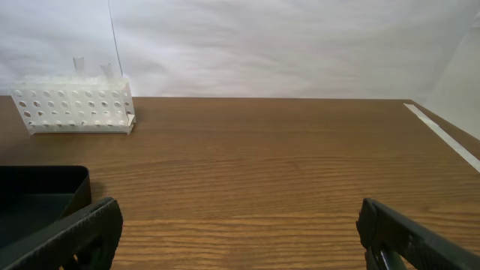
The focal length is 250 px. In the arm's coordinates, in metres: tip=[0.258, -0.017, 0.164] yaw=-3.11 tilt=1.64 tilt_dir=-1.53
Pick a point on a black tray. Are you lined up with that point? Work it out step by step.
Black tray: pixel (43, 190)
Where the gripper would land if lowered vertically: below the image
Error right in the image ≈ -0.263 m
Error up in the image ≈ 0.152 m
Image right, in the arm's axes = (cos(yaw), sin(yaw)) = (cos(-3.11), sin(-3.11)) = (-1.000, -0.032)
Image up, in the arm's axes = (-sin(yaw), cos(yaw)) = (0.032, -1.000)
Move = error right × image right + error up × image up = -0.263 × (-1.000, -0.032) + 0.152 × (0.032, -1.000) = (0.268, -0.144) m
Goal = tip + move = (0.258, -0.017) + (0.268, -0.144) = (0.526, -0.161) m
Distance to move = √(0.268² + (-0.144)²) = 0.304 m
Lined up (within 0.02 m)? 0.304 ≥ 0.02, so no
